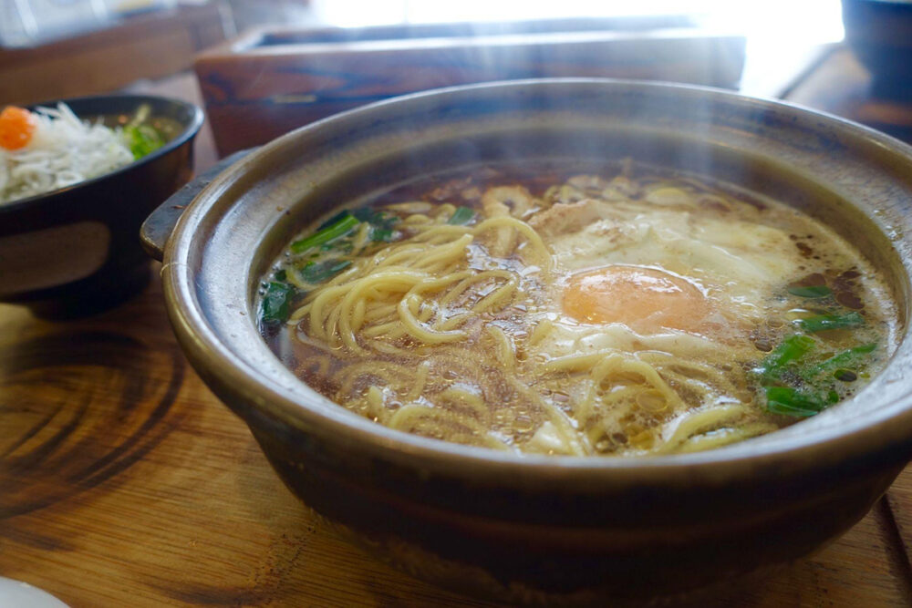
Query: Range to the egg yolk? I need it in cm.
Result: about 22.6 centimeters
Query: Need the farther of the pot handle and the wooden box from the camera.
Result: the wooden box
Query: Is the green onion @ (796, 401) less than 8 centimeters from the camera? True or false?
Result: false
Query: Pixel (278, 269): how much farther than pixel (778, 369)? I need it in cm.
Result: about 4.2 centimeters
